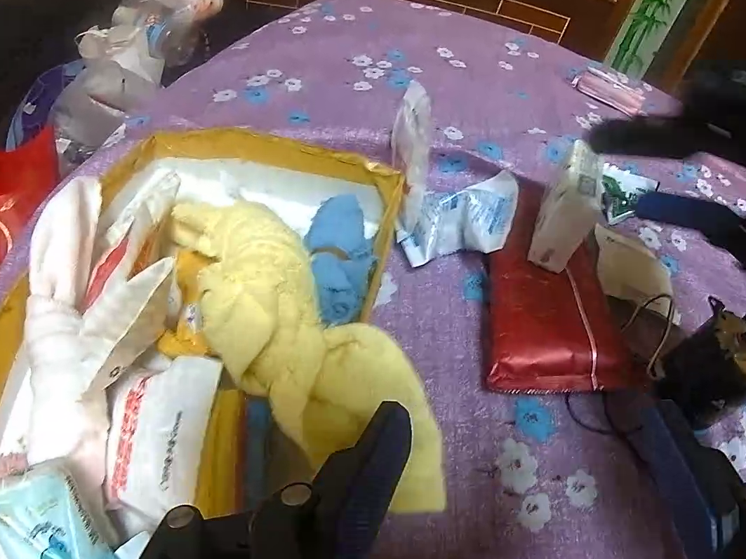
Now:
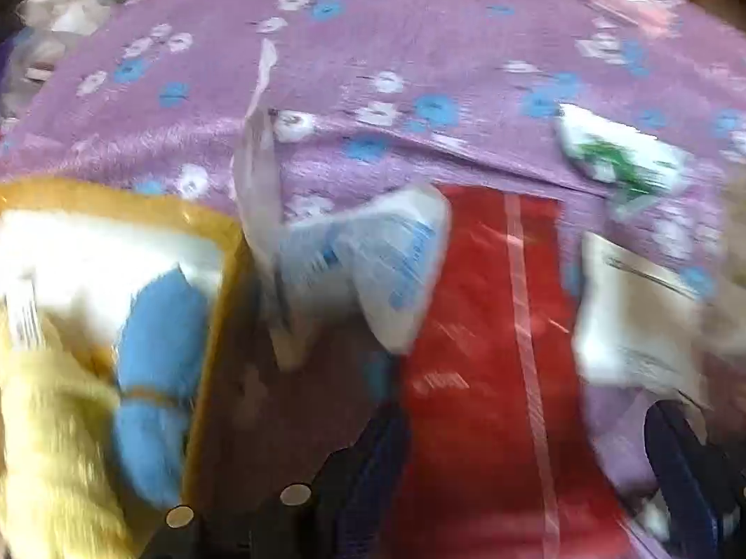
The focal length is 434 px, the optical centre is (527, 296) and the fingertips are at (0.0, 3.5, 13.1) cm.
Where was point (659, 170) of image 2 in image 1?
[638, 193]
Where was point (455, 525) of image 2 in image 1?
[529, 360]
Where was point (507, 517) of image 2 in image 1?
[565, 354]
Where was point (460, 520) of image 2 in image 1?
[532, 357]
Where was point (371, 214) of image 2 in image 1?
[467, 190]
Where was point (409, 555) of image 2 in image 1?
[496, 380]
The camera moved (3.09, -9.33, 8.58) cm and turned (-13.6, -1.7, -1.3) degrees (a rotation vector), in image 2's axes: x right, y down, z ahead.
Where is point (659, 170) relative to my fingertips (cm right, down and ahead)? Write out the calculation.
In image 1: (638, 193)
Lens distortion: small
Without the rotation = (638, 193) rotated by (13.6, 1.7, 1.3) degrees = (667, 77)
Disparity in y = 77 − 170 = -93 px
Pixels from centre = 77 − 296 = -219 px
Depth = (focal length × move down − pixels from centre × move ahead) / disparity = (434 × (-9.33) − (-219) × 8.58) / (-93) = (-4049.22 − (-1879.02)) / (-93) = -2170.2 / (-93) = 23.3 cm
Right of the camera ≈ 7.5 cm
Down from the camera ≈ -7.2 cm
Offset = (right, down, depth) − fingertips = (7.5, -7.2, 23.3) − (0.0, 3.5, 13.1) = (7.5, -10.7, 10.2) cm
If I closed now, would that point be between the fingertips? no
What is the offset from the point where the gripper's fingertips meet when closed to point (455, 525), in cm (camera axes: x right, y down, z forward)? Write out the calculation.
In image 1: (529, 360)
Lens distortion: too large to triangulate
Depth ≈ 12.0 cm
Right of the camera ≈ -2.3 cm
Down from the camera ≈ 7.1 cm
Offset = (right, down, depth) − fingertips = (-2.3, 7.1, 12.0) − (0.0, 3.5, 13.1) = (-2.3, 3.6, -1.1) cm
If I closed now, would that point be between the fingertips? no
